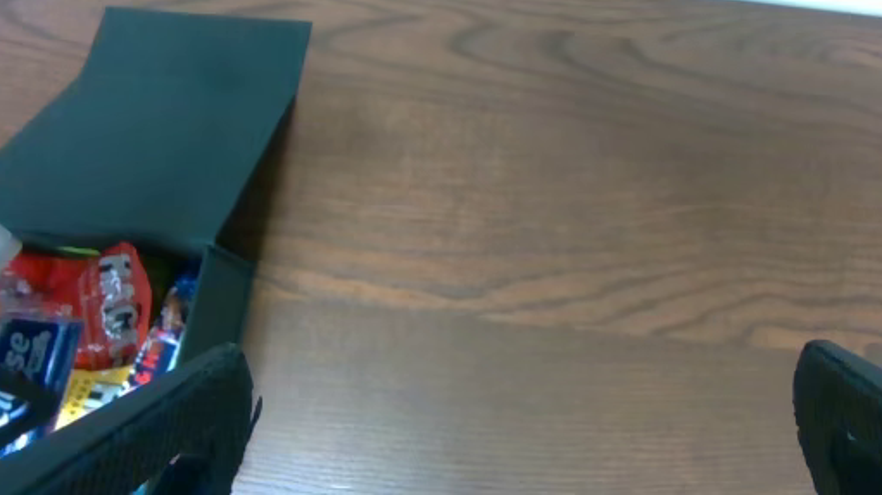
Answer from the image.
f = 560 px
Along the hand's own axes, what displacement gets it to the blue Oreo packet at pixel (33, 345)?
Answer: 27.8 centimeters to the left / 14.8 centimeters down / 17.8 centimeters forward
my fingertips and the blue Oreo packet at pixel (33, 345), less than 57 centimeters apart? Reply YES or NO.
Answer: YES
